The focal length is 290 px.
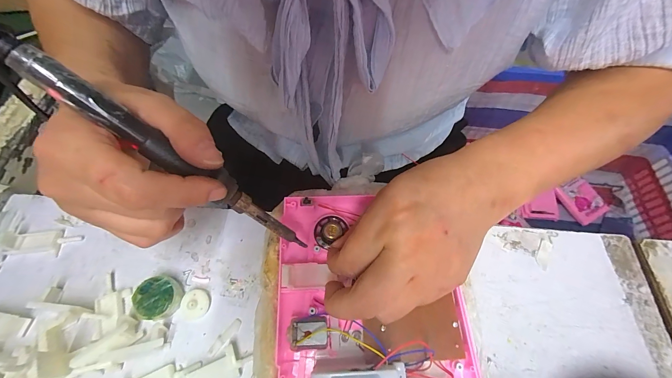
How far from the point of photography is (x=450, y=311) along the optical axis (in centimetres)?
20.5

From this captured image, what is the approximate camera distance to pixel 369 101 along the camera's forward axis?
0.234 m

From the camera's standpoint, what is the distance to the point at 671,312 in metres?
0.241

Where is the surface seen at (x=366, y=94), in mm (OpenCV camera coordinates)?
(24, -75, 230)

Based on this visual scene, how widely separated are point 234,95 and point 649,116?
336 millimetres

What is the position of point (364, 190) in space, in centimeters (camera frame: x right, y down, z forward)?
(2.6, 0.1, 25.5)

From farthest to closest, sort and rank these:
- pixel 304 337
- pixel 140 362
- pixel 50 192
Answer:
pixel 140 362 > pixel 304 337 > pixel 50 192

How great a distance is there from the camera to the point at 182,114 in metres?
0.161

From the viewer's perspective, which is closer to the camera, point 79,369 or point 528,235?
point 79,369

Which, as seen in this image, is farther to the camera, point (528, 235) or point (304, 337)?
point (528, 235)

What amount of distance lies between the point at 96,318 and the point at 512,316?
1.117ft

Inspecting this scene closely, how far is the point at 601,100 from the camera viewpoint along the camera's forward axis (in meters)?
0.217

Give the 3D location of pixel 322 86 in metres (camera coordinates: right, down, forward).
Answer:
(-0.011, -0.080, 0.224)

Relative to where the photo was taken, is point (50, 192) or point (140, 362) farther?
point (140, 362)

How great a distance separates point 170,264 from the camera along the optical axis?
0.840 ft

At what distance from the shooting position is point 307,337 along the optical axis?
0.189 m

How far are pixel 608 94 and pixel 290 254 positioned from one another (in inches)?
10.80

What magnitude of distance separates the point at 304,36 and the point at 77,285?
0.912ft

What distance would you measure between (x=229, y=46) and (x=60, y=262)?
24.3 centimetres

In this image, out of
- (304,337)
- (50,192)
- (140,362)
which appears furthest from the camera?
(140,362)

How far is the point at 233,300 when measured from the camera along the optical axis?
243mm

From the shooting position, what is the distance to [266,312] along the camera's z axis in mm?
202

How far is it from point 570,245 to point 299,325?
261mm
